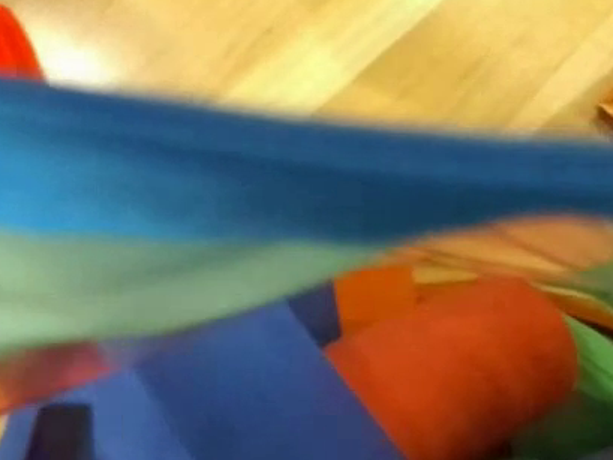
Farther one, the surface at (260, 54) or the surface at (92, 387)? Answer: The surface at (260, 54)
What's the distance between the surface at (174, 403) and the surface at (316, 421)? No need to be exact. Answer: Around 24 mm
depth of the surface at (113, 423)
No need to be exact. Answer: Around 176 mm
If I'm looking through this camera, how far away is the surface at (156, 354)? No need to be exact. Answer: Around 175 mm
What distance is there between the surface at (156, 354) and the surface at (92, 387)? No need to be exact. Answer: Around 13 mm
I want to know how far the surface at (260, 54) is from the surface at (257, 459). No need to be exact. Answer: Around 225 mm
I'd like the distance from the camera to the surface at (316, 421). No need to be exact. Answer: Around 181 mm
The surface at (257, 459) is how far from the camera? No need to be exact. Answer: Around 173 mm
